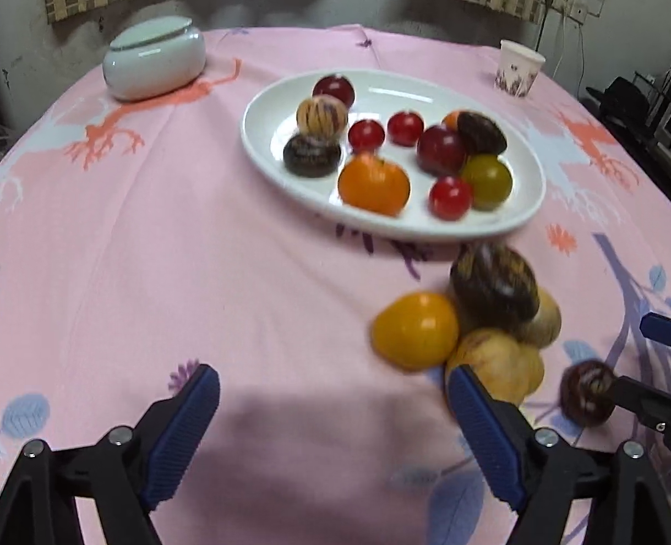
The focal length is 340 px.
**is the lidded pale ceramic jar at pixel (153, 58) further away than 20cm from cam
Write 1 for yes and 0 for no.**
1

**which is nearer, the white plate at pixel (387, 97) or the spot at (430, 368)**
Looks like the spot at (430, 368).

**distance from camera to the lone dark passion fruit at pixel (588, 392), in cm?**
That's 14.1cm.

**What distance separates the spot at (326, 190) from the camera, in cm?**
Around 23.3cm.

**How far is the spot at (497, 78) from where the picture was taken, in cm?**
Approximately 41.0cm.

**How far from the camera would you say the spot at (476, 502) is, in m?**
Roughly 0.126m.

